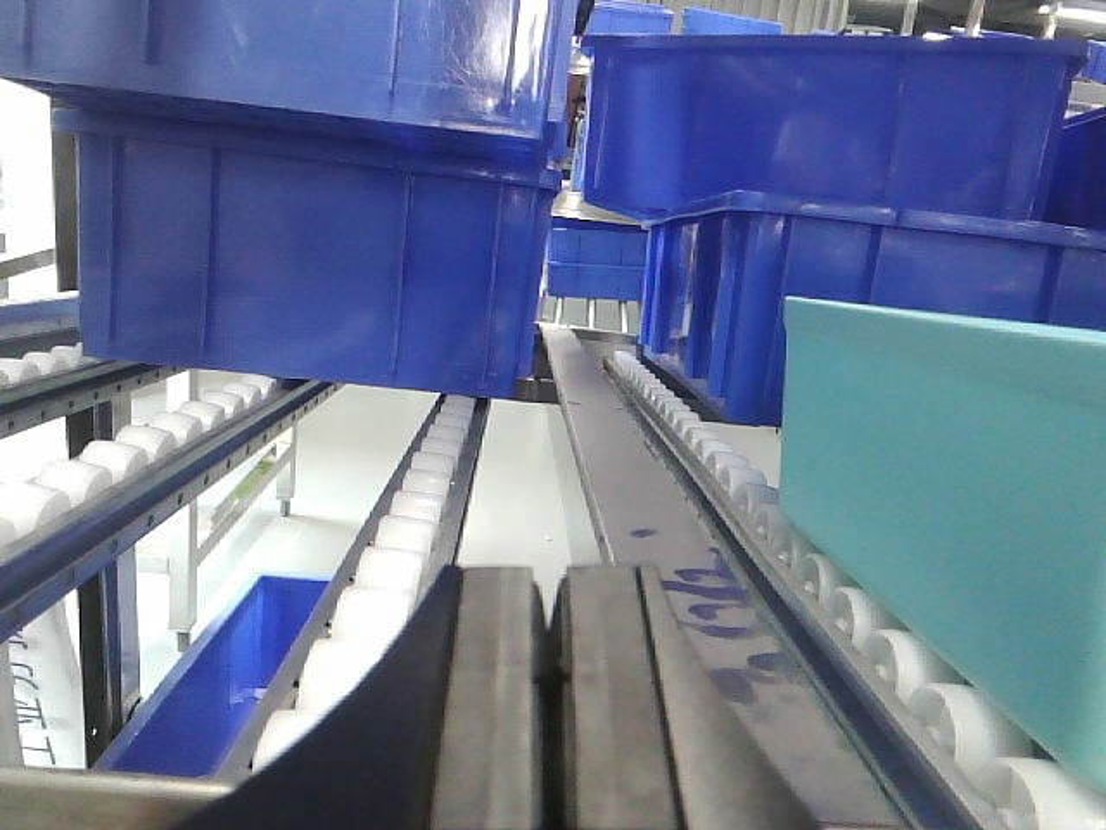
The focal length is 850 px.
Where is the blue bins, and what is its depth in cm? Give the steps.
Pixel: (311, 241)
Endpoints: (82, 232), (539, 282)
Apparent span = sqrt((539 - 82)^2 + (282 - 232)^2) = 460 px
Actual span: about 32.2 cm
Depth = focal length * actual span / apparent span = 850 * 32.2 / 460 = 59.5 cm
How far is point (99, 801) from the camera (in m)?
0.20
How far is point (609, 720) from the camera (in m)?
0.08
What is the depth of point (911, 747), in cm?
25.8
